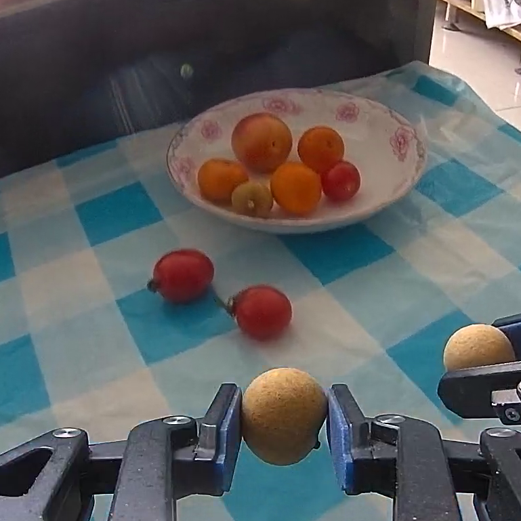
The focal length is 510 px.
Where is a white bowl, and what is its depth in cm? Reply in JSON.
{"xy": [390, 142], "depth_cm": 37.4}
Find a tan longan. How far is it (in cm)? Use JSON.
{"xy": [283, 415], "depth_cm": 14.0}
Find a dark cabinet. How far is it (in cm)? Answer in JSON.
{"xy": [86, 47], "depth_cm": 35.2}
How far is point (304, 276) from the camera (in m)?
0.31
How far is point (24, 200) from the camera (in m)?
0.37
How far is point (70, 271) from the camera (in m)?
0.31
